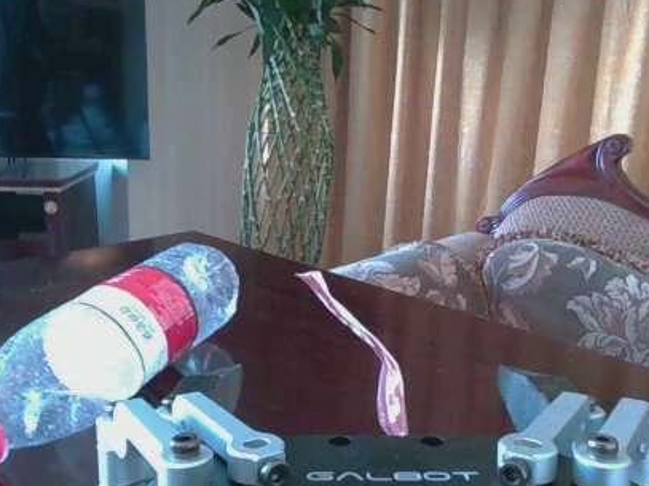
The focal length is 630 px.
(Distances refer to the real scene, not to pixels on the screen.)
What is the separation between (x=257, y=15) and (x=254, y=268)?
5.266 feet

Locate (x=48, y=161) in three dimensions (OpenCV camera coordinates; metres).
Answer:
(-1.083, -0.321, 2.473)

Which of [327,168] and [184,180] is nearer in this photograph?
[327,168]

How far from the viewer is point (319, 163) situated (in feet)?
6.836

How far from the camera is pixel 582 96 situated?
6.841 feet

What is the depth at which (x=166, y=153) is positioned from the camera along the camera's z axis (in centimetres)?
271.0

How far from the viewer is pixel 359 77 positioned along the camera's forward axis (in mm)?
2650

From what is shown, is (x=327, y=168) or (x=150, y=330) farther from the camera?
(x=327, y=168)

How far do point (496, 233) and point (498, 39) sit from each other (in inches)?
36.24

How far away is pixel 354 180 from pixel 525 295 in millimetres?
1480

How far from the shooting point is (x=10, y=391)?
28.8 cm

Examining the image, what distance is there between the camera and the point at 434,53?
7.945 ft

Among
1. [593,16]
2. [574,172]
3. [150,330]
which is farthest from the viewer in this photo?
[593,16]

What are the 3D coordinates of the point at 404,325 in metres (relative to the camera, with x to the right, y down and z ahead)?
(0.061, 0.063, 0.474)

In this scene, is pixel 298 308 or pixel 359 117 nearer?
pixel 298 308

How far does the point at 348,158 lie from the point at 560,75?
97.8cm

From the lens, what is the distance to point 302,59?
200.3 centimetres

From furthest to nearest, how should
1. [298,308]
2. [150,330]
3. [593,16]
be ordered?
[593,16] → [298,308] → [150,330]

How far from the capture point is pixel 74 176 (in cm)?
237.6

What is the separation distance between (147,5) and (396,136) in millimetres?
1133

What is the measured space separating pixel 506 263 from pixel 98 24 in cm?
163.6

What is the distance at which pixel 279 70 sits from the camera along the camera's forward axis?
6.588 ft

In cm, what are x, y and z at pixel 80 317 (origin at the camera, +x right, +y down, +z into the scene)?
(-12.5, 3.8, 32.3)
